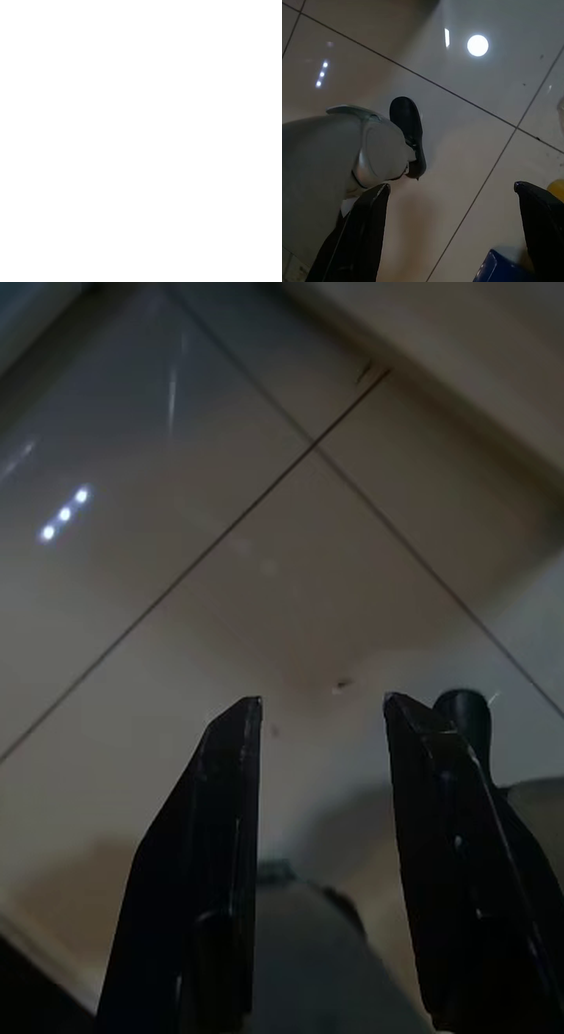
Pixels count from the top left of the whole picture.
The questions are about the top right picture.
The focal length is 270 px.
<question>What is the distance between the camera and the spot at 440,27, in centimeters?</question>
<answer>59.2 centimeters.</answer>
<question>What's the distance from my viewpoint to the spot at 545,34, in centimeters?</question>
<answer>57.1 centimeters.</answer>
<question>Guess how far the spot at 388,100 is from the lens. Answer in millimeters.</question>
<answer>636 millimeters.</answer>
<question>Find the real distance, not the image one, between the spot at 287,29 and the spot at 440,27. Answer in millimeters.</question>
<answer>367 millimeters.</answer>
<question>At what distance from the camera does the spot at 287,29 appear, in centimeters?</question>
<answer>64.6 centimeters.</answer>
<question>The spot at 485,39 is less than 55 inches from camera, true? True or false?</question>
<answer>True.</answer>
